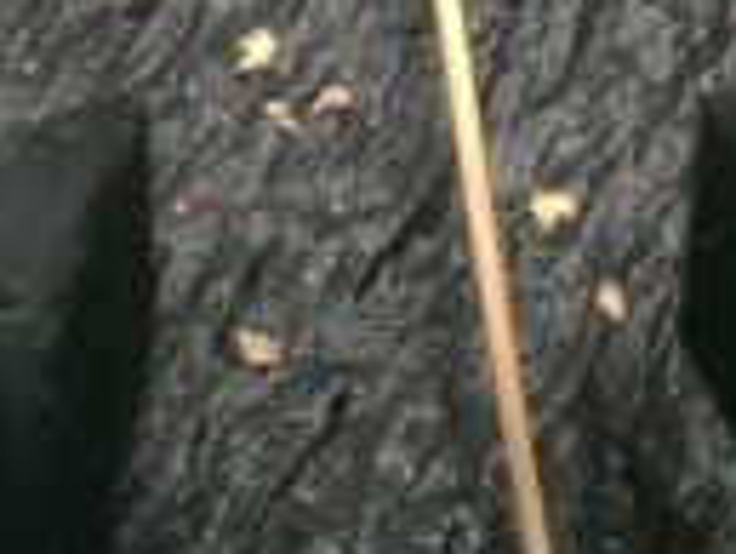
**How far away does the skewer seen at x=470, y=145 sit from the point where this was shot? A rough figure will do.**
0.13 m

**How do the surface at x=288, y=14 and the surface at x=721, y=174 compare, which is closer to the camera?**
The surface at x=721, y=174

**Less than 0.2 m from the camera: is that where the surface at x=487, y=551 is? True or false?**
True

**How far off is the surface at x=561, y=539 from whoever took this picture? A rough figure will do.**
0.12 m

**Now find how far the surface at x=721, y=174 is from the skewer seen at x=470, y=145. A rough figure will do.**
0.04 m

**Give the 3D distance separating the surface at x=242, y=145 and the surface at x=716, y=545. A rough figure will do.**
0.06 m

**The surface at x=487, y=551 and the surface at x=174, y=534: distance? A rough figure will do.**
0.03 m

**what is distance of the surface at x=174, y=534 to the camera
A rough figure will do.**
0.11 m

